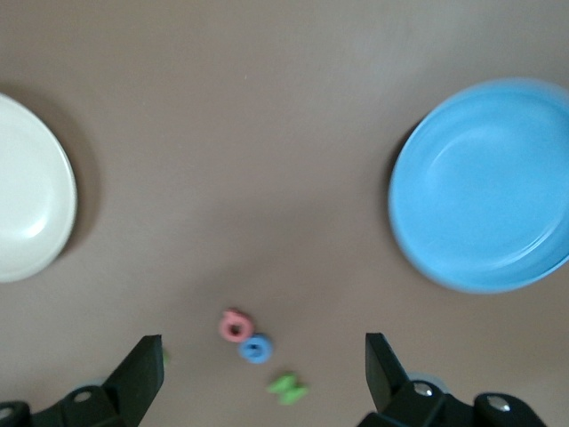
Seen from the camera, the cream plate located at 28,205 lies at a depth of 37.3cm.
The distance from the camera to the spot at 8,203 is 37.4cm.
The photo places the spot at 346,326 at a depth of 38.5cm.
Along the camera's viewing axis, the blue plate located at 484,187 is 34.4cm out.
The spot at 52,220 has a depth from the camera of 37.1cm.
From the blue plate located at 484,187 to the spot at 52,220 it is 45.6cm.
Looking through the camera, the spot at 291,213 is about 36.6cm away.
